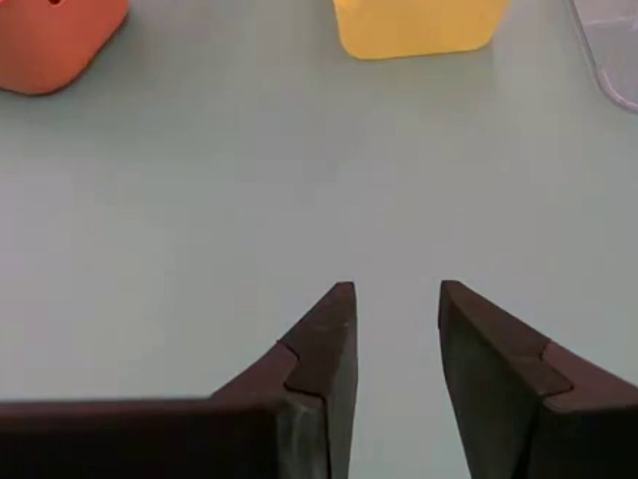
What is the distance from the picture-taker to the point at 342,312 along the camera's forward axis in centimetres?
8.8

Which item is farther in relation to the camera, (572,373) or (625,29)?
(625,29)

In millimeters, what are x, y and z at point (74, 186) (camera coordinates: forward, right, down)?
(309, -155, -34)

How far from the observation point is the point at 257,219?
0.936 feet

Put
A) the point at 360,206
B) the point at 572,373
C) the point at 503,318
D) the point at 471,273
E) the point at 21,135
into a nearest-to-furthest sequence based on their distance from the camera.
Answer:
the point at 572,373 → the point at 503,318 → the point at 471,273 → the point at 360,206 → the point at 21,135

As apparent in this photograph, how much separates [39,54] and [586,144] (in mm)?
359

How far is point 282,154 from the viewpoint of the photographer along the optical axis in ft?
1.009

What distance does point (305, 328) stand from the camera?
3.22 inches

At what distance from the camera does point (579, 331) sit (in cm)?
23.6

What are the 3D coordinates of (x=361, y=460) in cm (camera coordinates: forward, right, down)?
(21.8, 2.0, 10.2)

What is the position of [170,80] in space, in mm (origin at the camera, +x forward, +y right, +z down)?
(348, -107, -115)

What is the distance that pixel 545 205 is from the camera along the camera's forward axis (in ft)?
0.896

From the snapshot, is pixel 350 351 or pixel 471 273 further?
pixel 471 273

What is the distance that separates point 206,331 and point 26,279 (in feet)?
0.371

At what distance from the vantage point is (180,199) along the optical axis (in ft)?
0.974

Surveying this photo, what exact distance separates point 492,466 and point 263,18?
37.4cm

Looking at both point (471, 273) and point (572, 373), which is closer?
point (572, 373)

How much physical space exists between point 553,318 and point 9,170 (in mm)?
345

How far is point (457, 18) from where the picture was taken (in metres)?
0.311

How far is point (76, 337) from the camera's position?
260 millimetres

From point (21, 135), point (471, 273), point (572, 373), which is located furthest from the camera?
point (21, 135)

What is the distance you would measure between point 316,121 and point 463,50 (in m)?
0.124

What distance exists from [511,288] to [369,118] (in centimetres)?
14.5
